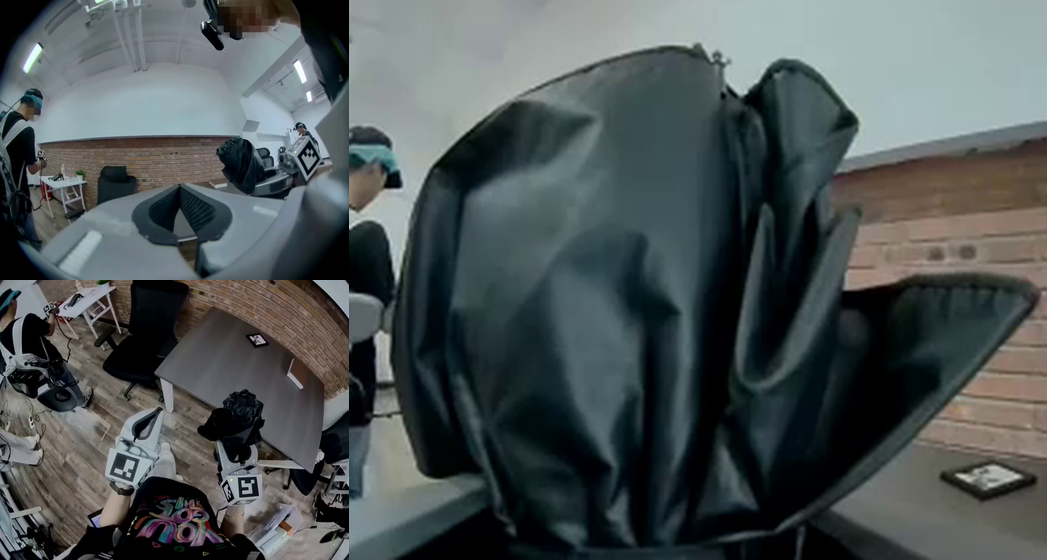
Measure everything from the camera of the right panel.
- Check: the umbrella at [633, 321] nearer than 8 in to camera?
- Yep
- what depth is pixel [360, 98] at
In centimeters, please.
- Depth: 320.7 cm.
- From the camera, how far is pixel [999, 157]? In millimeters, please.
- Maybe 796 mm.
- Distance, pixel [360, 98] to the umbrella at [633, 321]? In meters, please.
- About 5.106 m apart.
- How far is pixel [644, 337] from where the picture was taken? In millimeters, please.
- About 79 mm.
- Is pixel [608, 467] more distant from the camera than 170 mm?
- Nope
